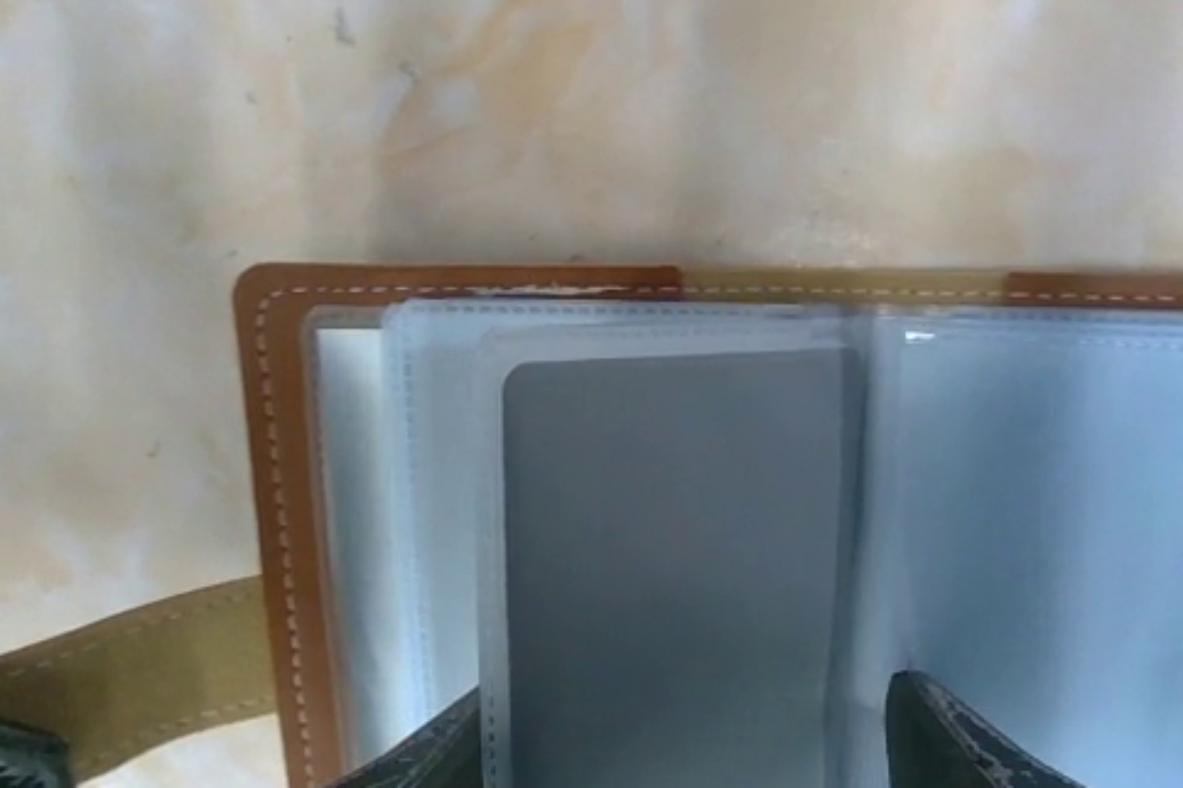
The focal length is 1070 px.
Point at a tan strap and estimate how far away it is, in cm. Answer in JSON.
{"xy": [150, 676], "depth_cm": 15.1}
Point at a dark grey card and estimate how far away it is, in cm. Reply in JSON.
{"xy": [676, 455], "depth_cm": 12.7}
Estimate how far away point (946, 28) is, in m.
0.134
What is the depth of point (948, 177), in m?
0.139
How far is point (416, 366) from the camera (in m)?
0.142
